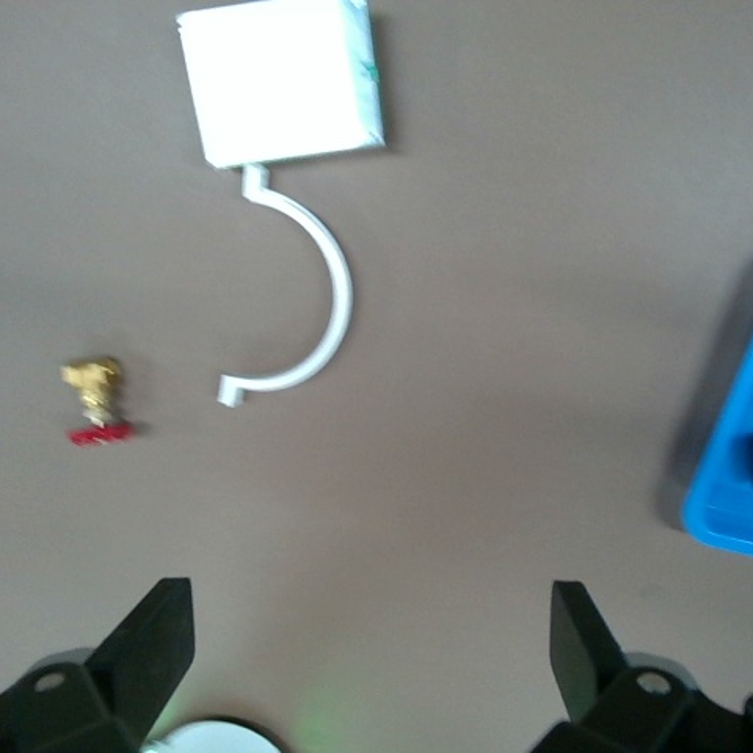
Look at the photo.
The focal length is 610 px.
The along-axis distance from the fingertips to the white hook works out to 32 centimeters.
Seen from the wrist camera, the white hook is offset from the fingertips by 11 centimeters left.
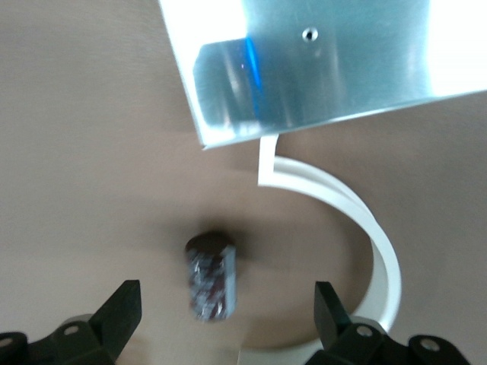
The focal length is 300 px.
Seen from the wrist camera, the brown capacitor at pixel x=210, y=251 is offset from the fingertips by 1 centimeter left.
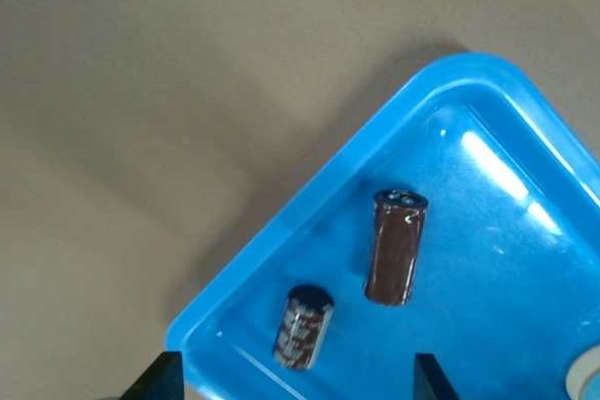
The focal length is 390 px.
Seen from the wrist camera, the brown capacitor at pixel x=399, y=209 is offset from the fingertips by 5 centimeters right.
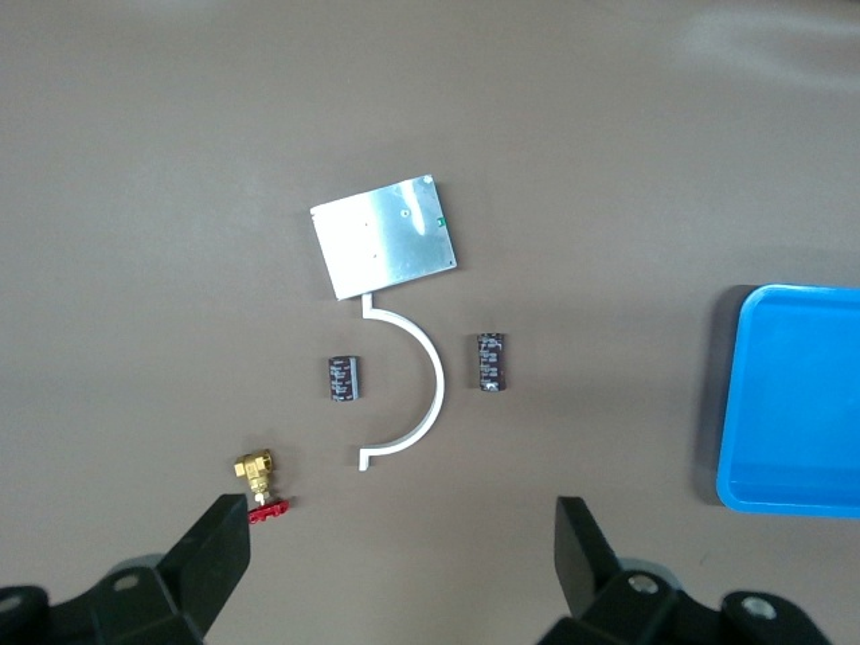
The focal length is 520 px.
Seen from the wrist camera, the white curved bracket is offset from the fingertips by 6 centimeters left.
